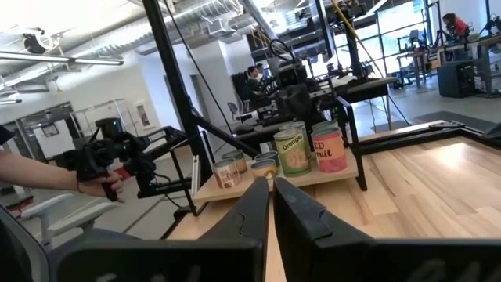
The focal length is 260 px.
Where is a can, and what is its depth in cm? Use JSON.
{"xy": [290, 138], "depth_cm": 56.4}
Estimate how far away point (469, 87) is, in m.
4.405
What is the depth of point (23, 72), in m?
4.965
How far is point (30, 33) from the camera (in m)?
4.041
